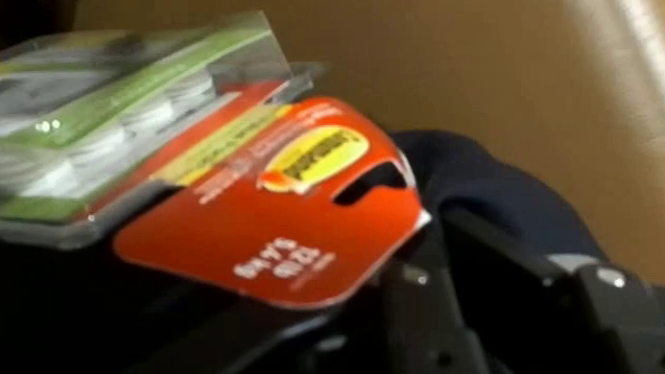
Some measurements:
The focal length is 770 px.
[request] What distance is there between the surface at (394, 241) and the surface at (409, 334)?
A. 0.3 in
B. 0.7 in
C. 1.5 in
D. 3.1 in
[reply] C
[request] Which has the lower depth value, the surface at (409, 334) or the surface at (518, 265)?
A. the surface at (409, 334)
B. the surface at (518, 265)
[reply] A
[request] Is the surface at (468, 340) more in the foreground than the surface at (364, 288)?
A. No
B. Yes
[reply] B
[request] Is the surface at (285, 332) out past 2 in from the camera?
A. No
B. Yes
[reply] B
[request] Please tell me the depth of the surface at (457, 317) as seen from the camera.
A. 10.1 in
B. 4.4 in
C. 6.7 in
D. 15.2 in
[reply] B
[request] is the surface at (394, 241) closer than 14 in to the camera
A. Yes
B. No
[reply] A
